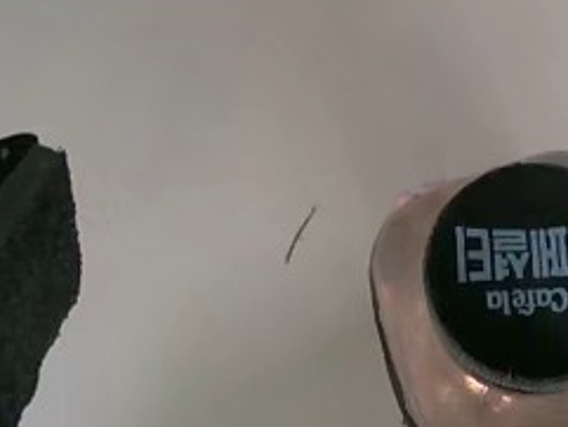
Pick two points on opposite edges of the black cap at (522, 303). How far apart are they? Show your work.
True size ≈ 3.9 cm
Edge pixels: (515, 166), (527, 390)
Apparent size = sqrt((527 - 515)^2 + (390 - 166)^2) = 224 px
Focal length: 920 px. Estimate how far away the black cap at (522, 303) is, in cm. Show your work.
Depth = focal length * true size / apparent size = 920 * 3.9 / 224 = 16.0 cm
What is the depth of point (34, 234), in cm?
10.7
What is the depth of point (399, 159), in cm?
34.0
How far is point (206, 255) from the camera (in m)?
0.334
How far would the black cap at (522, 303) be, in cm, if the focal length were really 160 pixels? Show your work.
Depth = focal length * true size / apparent size = 160 * 3.9 / 224 = 2.8 cm
